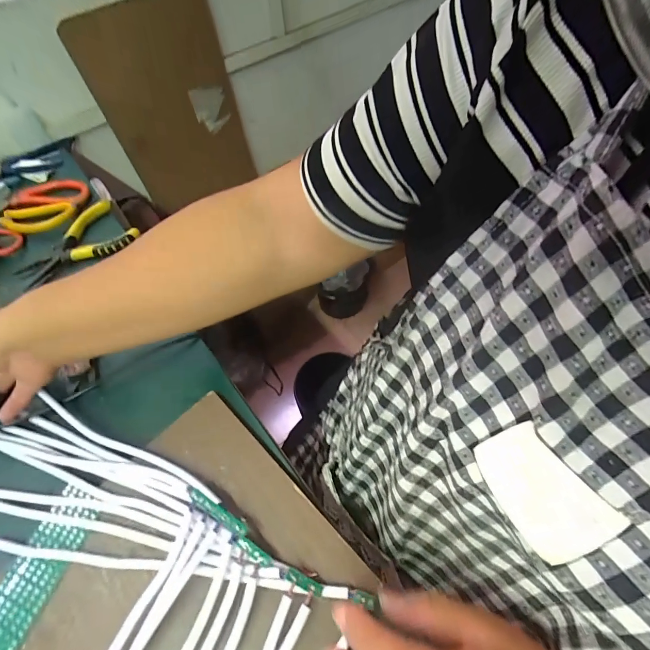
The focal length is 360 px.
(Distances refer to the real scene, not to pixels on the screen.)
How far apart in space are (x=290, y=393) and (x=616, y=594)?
0.97 meters

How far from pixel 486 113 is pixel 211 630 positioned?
331mm

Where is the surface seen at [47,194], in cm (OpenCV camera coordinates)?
(-39.2, -18.5, 48.4)

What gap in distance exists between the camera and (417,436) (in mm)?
222

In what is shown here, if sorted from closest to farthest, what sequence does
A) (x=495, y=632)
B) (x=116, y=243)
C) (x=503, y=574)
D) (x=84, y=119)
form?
1. (x=495, y=632)
2. (x=503, y=574)
3. (x=116, y=243)
4. (x=84, y=119)

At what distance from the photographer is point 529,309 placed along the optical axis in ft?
0.53

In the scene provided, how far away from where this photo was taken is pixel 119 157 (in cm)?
63.0

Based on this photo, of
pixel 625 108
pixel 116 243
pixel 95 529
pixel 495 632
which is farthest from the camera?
pixel 116 243

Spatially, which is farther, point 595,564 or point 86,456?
point 86,456

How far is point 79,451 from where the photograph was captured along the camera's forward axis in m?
0.29

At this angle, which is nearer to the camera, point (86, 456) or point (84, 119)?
point (86, 456)

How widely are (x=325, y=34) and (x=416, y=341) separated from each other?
0.66 metres

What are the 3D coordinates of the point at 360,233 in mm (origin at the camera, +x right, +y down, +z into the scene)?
(23, -62, 237)

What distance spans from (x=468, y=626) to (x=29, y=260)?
0.56m

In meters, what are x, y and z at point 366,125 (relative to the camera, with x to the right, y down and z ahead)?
(0.023, -0.112, 0.198)

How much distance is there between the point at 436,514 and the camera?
0.25 metres

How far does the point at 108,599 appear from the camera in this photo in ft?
0.80

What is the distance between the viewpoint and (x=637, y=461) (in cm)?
15.6

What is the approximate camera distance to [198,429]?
0.998 feet

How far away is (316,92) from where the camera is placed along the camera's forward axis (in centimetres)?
78.0

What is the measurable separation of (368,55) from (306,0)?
29.5 cm

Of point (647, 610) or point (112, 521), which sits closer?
point (647, 610)

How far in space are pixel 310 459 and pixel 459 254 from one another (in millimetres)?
300
